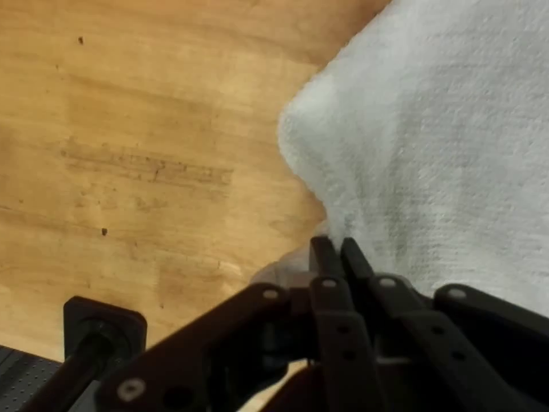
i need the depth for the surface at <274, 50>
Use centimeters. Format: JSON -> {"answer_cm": 26.6}
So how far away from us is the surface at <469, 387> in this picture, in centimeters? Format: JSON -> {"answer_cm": 7.9}
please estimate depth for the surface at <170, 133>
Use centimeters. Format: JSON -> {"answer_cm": 29.7}
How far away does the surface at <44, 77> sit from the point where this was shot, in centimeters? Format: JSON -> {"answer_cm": 30.0}
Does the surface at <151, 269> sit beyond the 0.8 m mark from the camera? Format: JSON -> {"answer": false}
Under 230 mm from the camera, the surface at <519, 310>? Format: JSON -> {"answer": true}
